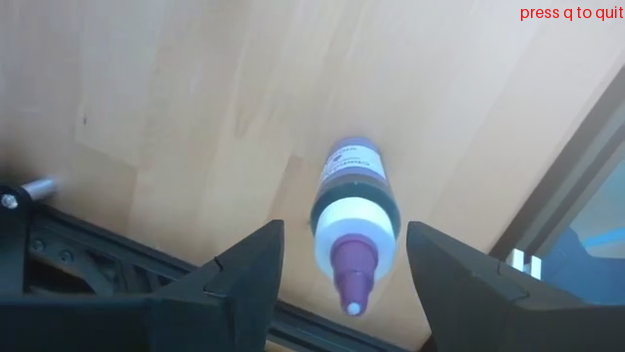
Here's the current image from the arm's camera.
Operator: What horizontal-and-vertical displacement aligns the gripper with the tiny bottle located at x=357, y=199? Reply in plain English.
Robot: Move 0.4 cm to the right and 1.1 cm up.
